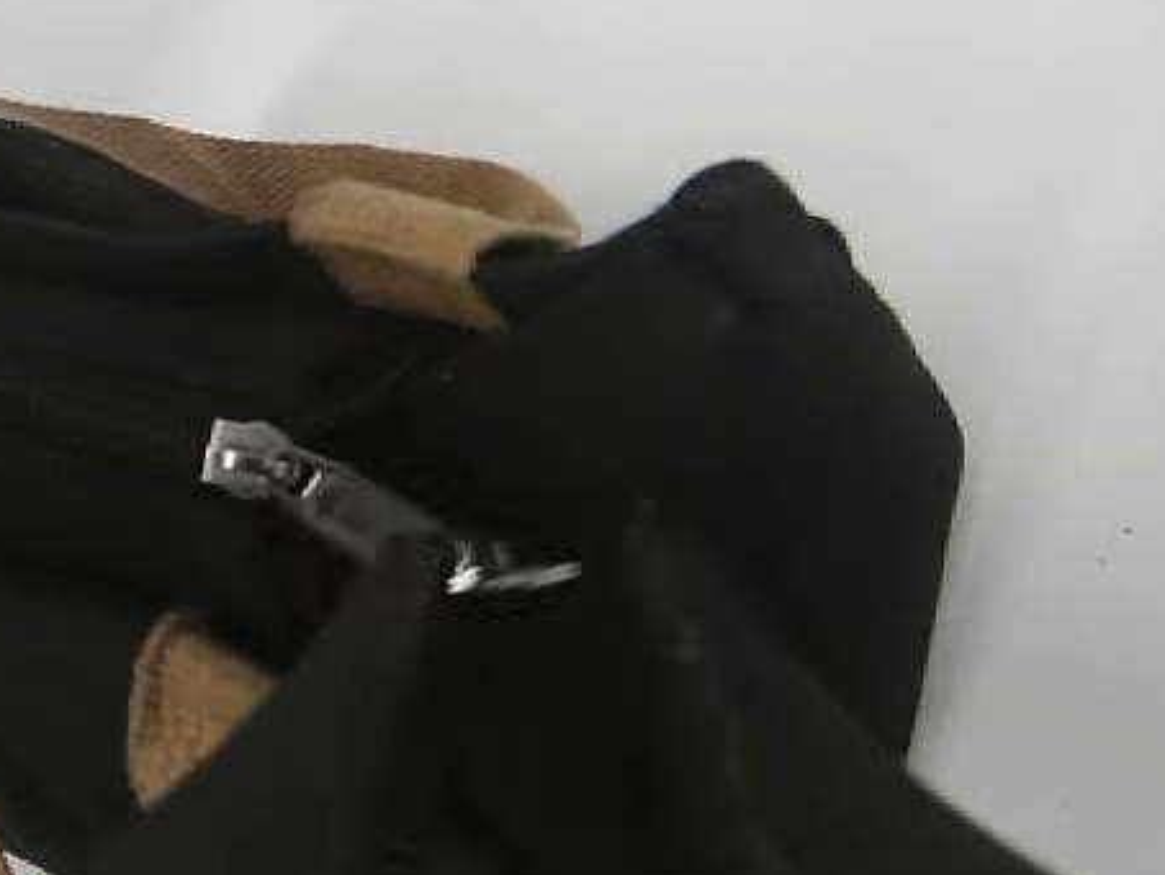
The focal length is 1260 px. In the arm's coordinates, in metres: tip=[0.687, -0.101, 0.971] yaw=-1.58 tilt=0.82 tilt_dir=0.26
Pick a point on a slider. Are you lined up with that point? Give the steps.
Slider: at (271, 474)
Spot straight below the gripper: (740, 748)
Gap right in the picture: about -0.028 m
Gap up in the picture: about 0.019 m
Picture right, in the arm's axes = (cos(yaw), sin(yaw)) = (cos(-1.58), sin(-1.58)) = (-0.009, -1.000)
Picture up, in the arm's axes = (-sin(yaw), cos(yaw)) = (1.000, -0.009)
Move = gap right * picture right + gap up * picture up = -0.028 * (-0.009, -1.000) + 0.019 * (1.000, -0.009) = (0.019, 0.028) m
Goal = tip + move = (0.687, -0.101) + (0.019, 0.028) = (0.706, -0.073) m
Distance to move = sqrt(0.019^2 + 0.028^2) = 0.034 m
Lined up (within 0.02 m)? 0.034 >= 0.02, so no
